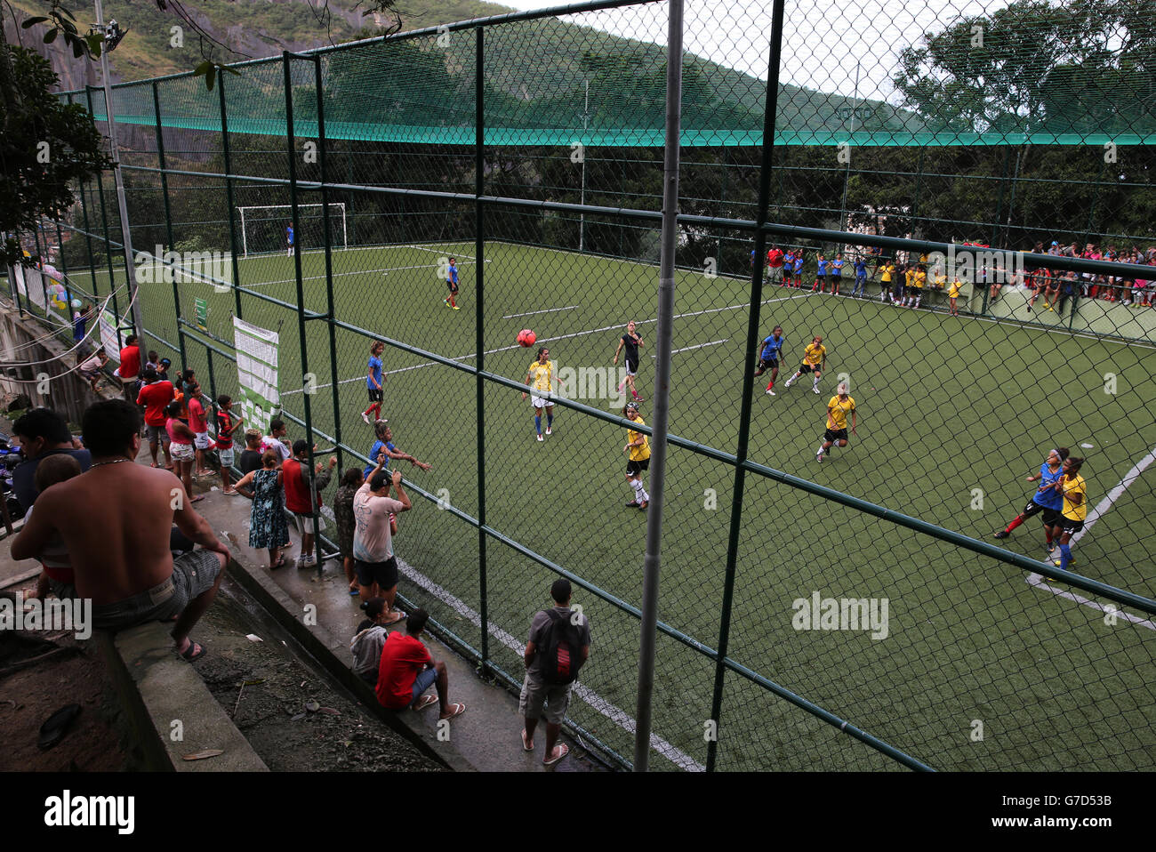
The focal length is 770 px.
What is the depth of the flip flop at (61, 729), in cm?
433.6
